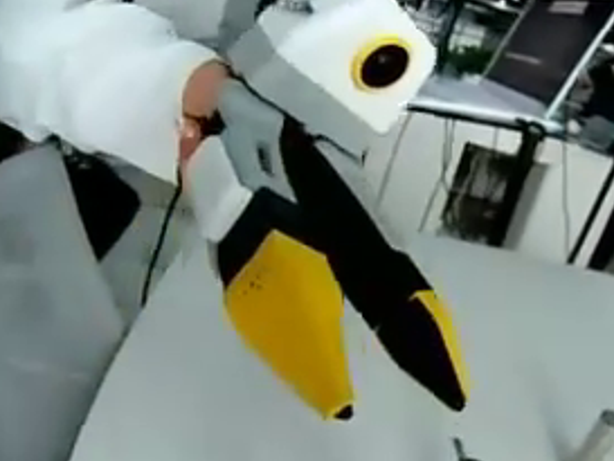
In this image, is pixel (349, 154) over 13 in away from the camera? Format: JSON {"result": false}
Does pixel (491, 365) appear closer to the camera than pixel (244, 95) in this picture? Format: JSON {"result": false}
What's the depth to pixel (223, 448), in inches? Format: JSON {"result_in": 11.1}
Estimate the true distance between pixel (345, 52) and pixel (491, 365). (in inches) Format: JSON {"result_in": 12.2}
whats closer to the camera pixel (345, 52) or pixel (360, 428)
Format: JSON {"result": "pixel (345, 52)"}
